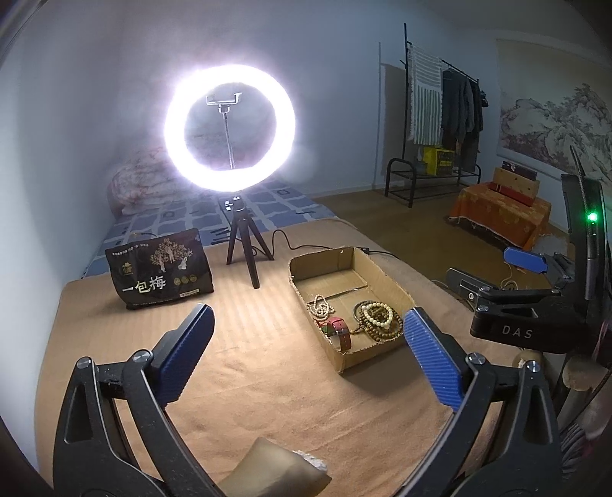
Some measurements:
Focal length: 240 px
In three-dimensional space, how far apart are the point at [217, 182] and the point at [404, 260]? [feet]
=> 3.5 ft
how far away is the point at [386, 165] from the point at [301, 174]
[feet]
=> 3.1 ft
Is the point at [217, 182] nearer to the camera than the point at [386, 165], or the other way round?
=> the point at [217, 182]
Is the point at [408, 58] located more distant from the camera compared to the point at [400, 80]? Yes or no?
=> no
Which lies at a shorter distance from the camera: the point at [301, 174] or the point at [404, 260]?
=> the point at [404, 260]
